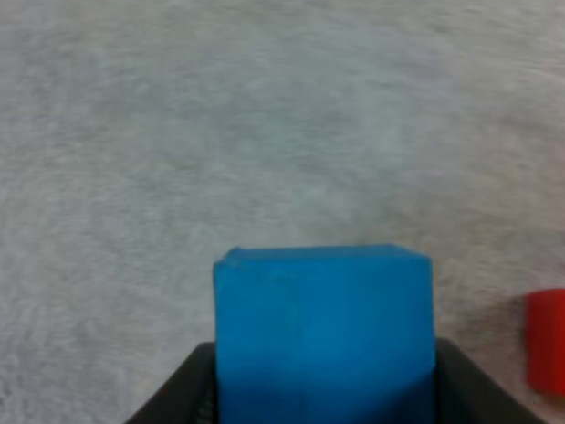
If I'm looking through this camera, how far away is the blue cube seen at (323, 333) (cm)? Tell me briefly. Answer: Maybe 11 centimetres.
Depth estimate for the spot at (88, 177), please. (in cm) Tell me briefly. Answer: 28 centimetres, roughly.
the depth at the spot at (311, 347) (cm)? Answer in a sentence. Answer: It's roughly 11 centimetres from the lens.
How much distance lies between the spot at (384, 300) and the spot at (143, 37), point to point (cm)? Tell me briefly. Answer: Best guess: 23 centimetres.
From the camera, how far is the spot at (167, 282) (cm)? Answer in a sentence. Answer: I'd estimate 26 centimetres.
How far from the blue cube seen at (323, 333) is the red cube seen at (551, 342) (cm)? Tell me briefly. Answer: Just about 15 centimetres.
